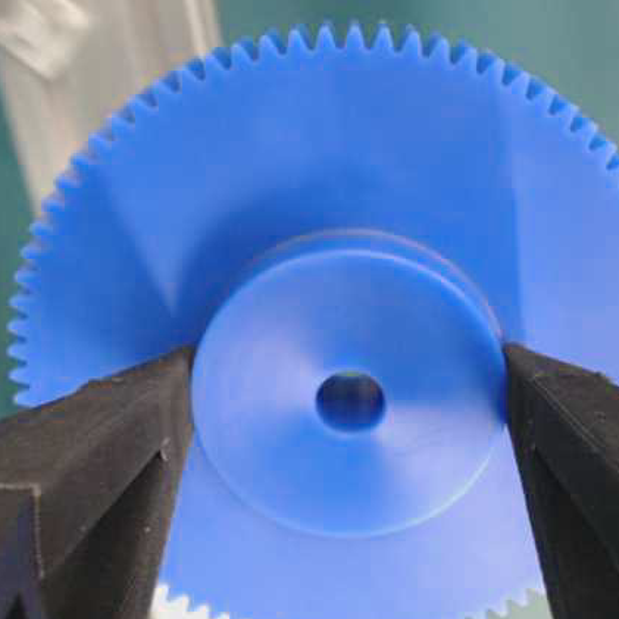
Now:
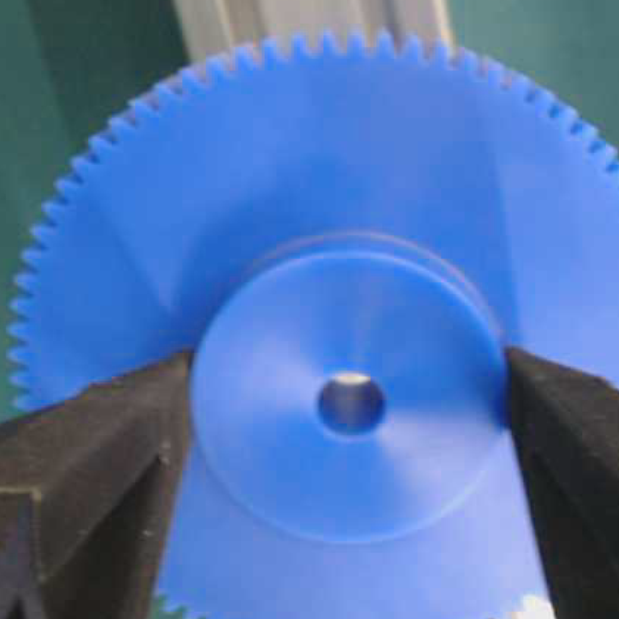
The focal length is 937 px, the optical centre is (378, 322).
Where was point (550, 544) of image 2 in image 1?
on the gripper
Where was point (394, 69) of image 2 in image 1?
moved
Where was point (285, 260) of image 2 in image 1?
moved
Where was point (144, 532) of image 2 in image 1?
on the gripper
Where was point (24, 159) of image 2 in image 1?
out of view
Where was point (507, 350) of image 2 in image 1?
moved
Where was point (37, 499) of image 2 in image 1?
on the gripper
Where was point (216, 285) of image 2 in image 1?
moved
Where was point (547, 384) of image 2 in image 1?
on the gripper
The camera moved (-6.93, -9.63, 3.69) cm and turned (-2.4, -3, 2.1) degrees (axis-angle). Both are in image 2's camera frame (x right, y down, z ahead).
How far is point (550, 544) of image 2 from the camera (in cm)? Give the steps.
In image 1: it moves with the camera, so can't triangulate
Depth ≈ 13.6 cm
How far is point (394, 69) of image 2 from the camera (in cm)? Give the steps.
In image 1: it moved, so can't triangulate
Depth ≈ 14.5 cm
